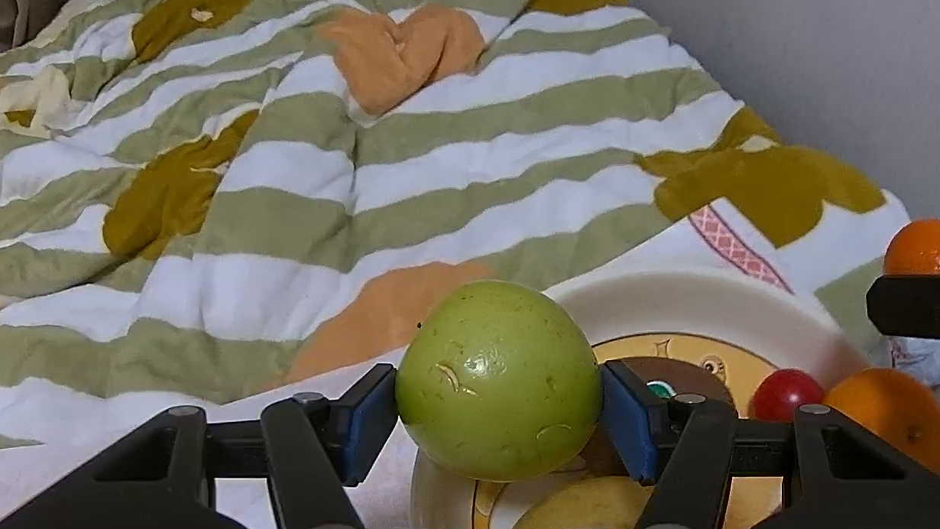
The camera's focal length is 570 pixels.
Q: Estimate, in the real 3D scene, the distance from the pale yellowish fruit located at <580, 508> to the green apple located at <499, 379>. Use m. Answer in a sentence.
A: The pale yellowish fruit located at <580, 508> and the green apple located at <499, 379> sit about 0.051 m from each other.
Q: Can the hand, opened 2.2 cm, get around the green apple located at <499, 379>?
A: no
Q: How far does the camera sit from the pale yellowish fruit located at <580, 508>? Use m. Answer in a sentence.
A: Looking through the camera, the pale yellowish fruit located at <580, 508> is about 0.144 m away.
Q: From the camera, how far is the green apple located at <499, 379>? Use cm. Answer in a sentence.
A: From where the picture was taken, the green apple located at <499, 379> is about 12.7 cm away.
